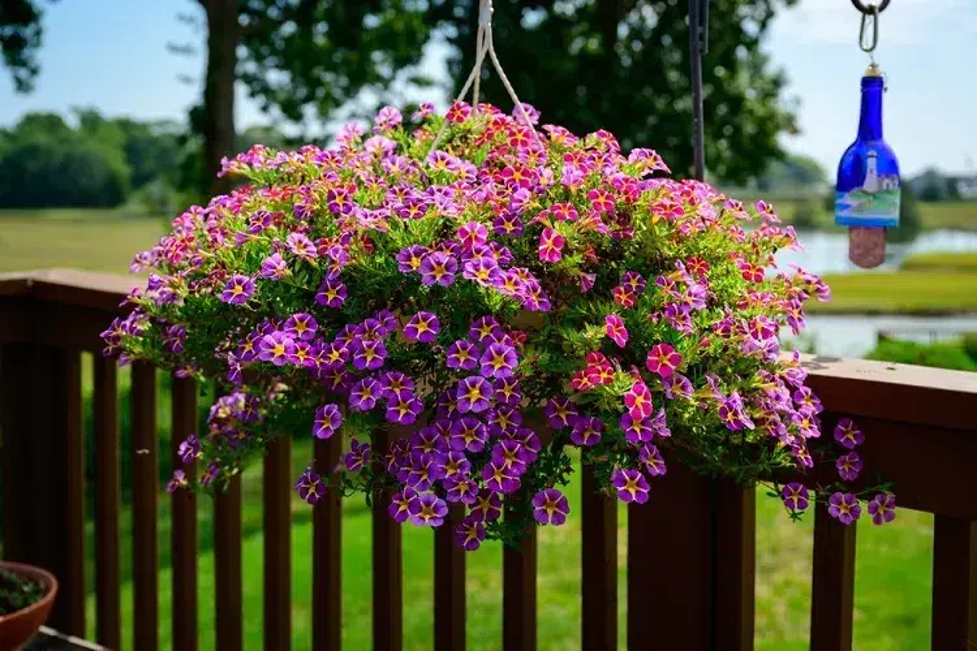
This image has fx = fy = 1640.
Q: Bigger object, the hanging flower basket seen at <489, 323> or the bottle neck seen at <870, 108>? answer pls
A: The hanging flower basket is physically larger.
Q: Determine whether the blue glass bottle seen at <869, 171> is narrower than 0.05 meters. Write 1 for yes and 0 for no.
A: 0
Q: In the real world, how long is the blue glass bottle seen at <869, 171>?
A: I'd say 0.23 meters.
Q: Which sits further from the lens, the blue glass bottle seen at <869, 171> or the hanging flower basket seen at <489, 323>?
A: Farther: the blue glass bottle
Q: how far is the hanging flower basket seen at <489, 323> from the bottle neck seen at <870, 108> in real life
A: The distance is about 0.56 meters.
